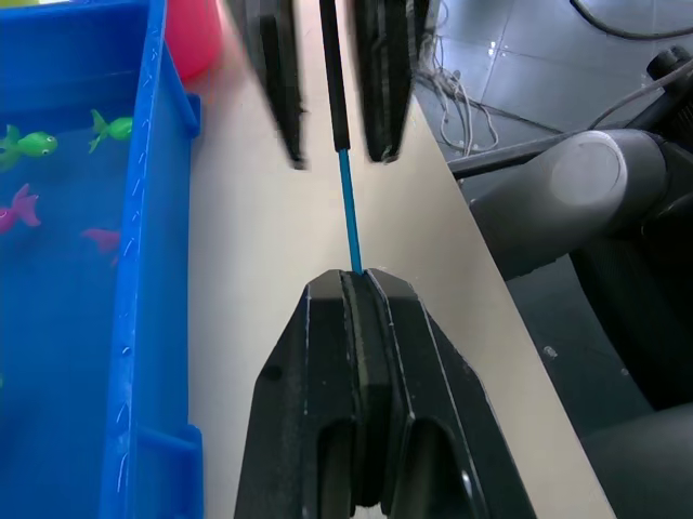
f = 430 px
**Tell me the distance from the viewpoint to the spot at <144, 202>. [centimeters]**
16.7 cm from the camera.

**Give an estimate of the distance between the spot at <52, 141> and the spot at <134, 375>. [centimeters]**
I get 18.5 cm.

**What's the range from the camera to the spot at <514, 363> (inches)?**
It's about 8.2 in away.

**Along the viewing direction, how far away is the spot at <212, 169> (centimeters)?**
Around 25.8 cm.

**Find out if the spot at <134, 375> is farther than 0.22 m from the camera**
no

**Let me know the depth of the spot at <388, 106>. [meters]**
Estimated at 0.088 m.

